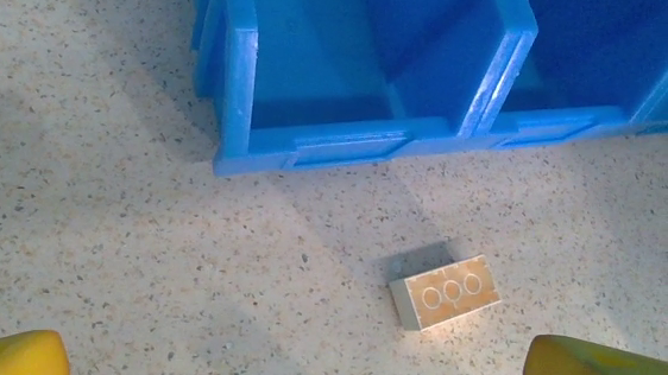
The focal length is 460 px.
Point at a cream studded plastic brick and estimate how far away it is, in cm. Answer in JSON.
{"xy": [434, 297], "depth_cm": 28.0}
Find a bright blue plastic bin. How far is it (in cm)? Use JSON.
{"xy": [365, 32], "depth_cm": 34.5}
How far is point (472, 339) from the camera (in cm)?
30.4
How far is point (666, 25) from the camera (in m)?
0.300
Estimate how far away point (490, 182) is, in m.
0.346
